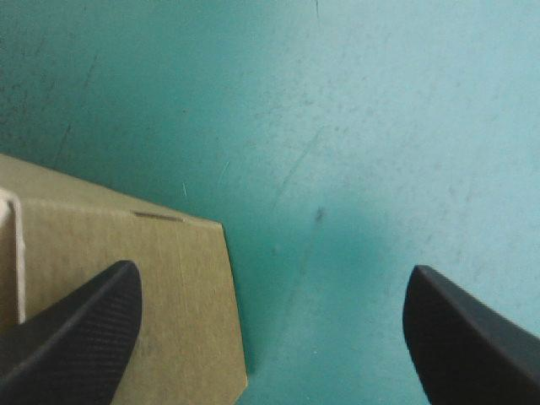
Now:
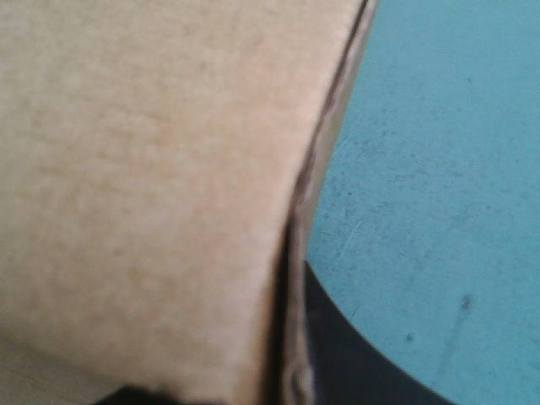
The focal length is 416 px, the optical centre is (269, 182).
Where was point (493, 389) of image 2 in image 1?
[344, 281]
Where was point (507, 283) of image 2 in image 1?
[354, 193]
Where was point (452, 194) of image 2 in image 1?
[304, 122]
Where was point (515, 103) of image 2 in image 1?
[360, 17]
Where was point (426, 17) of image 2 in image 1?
out of view
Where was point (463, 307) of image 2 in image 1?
[318, 220]
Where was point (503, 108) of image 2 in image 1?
[348, 25]
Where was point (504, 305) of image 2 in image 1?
[352, 212]
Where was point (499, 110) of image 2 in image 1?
[344, 29]
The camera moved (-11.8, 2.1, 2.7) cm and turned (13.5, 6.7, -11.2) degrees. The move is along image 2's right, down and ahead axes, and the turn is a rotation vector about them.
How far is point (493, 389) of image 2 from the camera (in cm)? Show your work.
Same point in image 1: (344, 281)
Lens distortion: small
With the camera's turn undone = (344, 281) rotated by (-13.5, -6.7, 11.2) degrees = (267, 400)
Parallax in x = 267 − 493 = -226 px
Pixels from centre = 267 − 269 = -2 px
Depth = (focal length × move right − pixels from centre × move ahead) / parallax = (416 × (-11.8) − (-2) × 2.7) / (-226) = (-4908.8 − (-5.4)) / (-226) = -4903.4 / (-226) = 21.7 cm
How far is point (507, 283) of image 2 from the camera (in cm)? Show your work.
Same point in image 1: (354, 193)
Lens distortion: small
With the camera's turn undone = (354, 193) rotated by (-13.5, -6.7, 11.2) degrees = (293, 304)
Parallax in x = 293 − 507 = -214 px
Pixels from centre = 293 − 269 = 24 px
Depth = (focal length × move right − pixels from centre × move ahead) / parallax = (416 × (-11.8) − 24 × 2.7) / (-214) = (-4908.8 − 64.8) / (-214) = -4973.6 / (-214) = 23.2 cm
